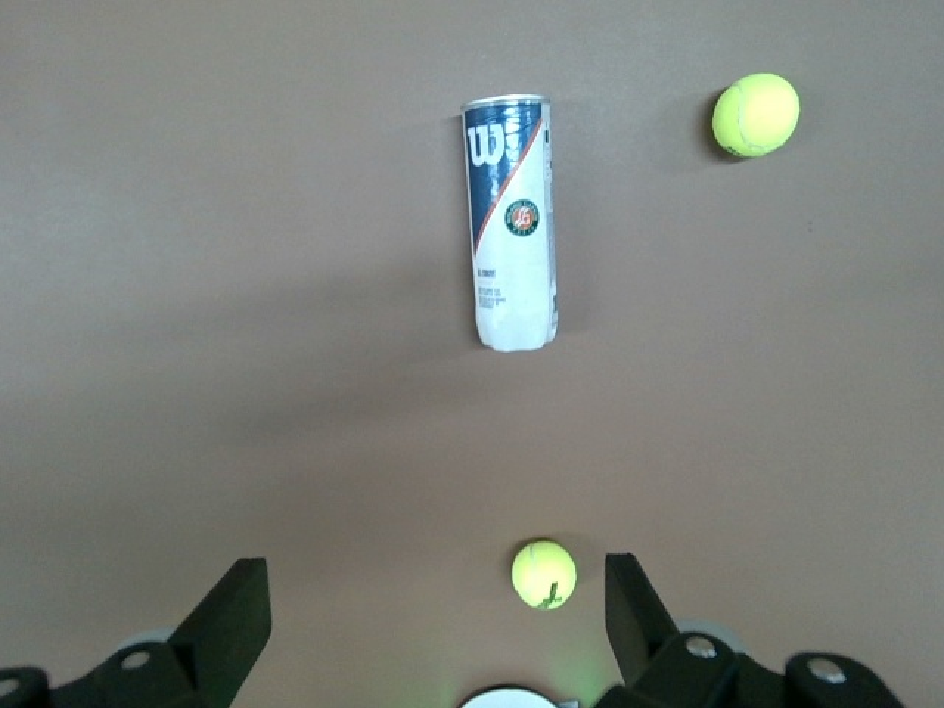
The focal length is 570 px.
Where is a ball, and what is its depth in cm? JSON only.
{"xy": [755, 117], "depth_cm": 46.9}
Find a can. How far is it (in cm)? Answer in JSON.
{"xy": [506, 129], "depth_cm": 45.4}
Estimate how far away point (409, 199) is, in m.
0.537
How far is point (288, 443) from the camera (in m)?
0.604
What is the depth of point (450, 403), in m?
0.595
